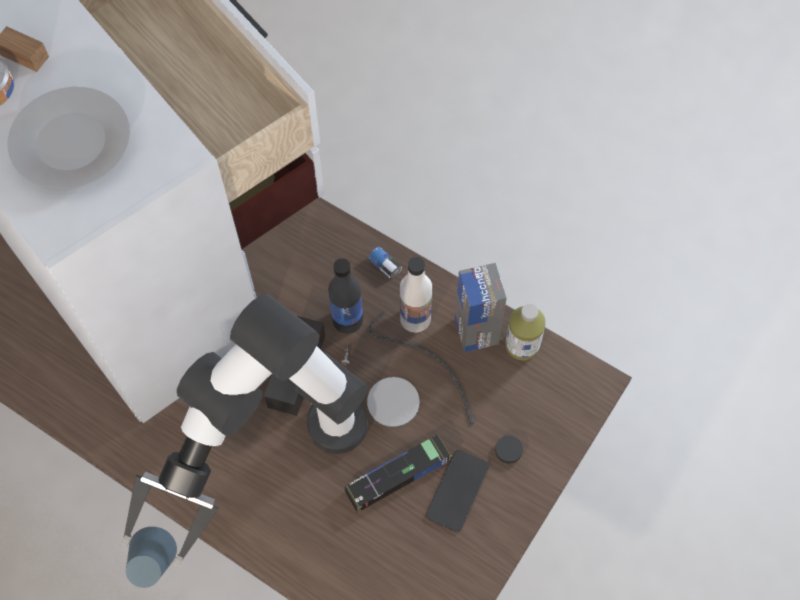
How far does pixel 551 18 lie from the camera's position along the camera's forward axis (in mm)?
3582

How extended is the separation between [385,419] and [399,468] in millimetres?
112

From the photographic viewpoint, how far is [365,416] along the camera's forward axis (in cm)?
215.4

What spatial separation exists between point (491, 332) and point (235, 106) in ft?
2.121

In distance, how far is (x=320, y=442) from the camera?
213.2 cm

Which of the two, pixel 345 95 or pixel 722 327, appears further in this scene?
pixel 345 95

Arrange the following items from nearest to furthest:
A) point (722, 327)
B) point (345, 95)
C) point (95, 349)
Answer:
1. point (95, 349)
2. point (722, 327)
3. point (345, 95)

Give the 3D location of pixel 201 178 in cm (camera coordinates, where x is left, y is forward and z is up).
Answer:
(29.0, 169.6, 17.7)

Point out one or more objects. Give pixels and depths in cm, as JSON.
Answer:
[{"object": "cap", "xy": [508, 449], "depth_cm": 214.4}, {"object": "box", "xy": [397, 473], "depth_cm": 210.6}]

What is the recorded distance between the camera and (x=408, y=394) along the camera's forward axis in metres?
2.204

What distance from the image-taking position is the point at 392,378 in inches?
87.34

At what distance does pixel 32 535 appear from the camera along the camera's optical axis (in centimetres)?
289.2

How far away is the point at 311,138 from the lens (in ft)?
6.094

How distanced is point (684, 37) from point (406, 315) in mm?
1795

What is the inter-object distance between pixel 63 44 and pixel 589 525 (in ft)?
5.806

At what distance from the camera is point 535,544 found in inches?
113.20

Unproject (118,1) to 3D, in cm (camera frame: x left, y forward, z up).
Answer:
(48.7, 200.9, 51.6)

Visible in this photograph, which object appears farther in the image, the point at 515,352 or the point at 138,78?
the point at 515,352
